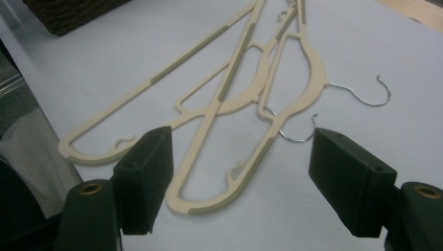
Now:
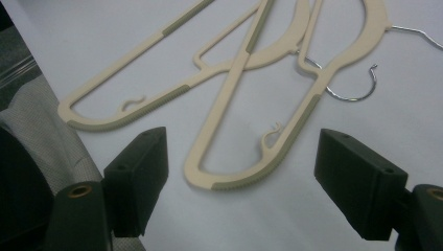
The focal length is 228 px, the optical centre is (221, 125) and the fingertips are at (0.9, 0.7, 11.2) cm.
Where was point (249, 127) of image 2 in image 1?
[219, 162]
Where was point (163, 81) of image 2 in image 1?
[150, 122]
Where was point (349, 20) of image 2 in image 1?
[298, 76]
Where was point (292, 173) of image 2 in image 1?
[251, 200]
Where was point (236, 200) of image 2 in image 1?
[207, 222]
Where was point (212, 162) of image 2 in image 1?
[189, 192]
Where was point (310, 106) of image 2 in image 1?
[266, 146]
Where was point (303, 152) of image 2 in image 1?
[260, 182]
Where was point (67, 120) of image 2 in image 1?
[67, 156]
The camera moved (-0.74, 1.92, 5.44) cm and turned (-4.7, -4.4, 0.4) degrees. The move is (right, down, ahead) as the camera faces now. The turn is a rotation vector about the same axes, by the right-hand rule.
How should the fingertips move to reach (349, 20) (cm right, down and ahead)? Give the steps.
Match in image 1: (298, 76)
Lens distortion: small
Corrected for the turn = (298, 76) rotated by (4.7, 4.4, -0.4) degrees = (320, 54)
Parallax in y = 54 - 20 = 34 px
Pixels from centre = 54 - 125 = -71 px
Depth = (focal length * move down - pixels from centre * move ahead) / parallax = (228 * 1.92 - (-71) * 5.44) / 34 = (437.76 - (-386.24)) / 34 = 824 / 34 = 24.2 cm
Right of the camera ≈ 13.8 cm
Down from the camera ≈ -11.3 cm
From the fingertips = (right, down, depth) - fingertips = (13.8, -11.3, 24.2) - (0.9, 0.7, 11.2) = (12.9, -12.0, 13.0) cm
Is that point where the fingertips would close? no
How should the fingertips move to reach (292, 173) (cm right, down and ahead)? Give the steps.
Match in image 1: (251, 200)
Lens distortion: small
Corrected for the turn = (251, 200) rotated by (4.7, 4.4, -0.4) degrees = (269, 180)
Parallax in x = 269 - 292 = -23 px
Pixels from centre = 269 - 221 = 48 px
Depth = (focal length * move right - pixels from centre * move ahead) / parallax = (228 * (-0.74) - 48 * 5.44) / (-23) = (-168.72 - 261.12) / (-23) = -429.84 / (-23) = 18.7 cm
Right of the camera = (x - centre x) * depth / focal length = (292 - 221) * 18.7 / 228 = 5.8 cm
Down from the camera = (y - centre y) * depth / focal length = (173 - 125) * 18.7 / 228 = 3.9 cm
From the fingertips = (right, down, depth) - fingertips = (5.8, 3.9, 18.7) - (0.9, 0.7, 11.2) = (4.9, 3.2, 7.5) cm
Is that point where the fingertips would close? no
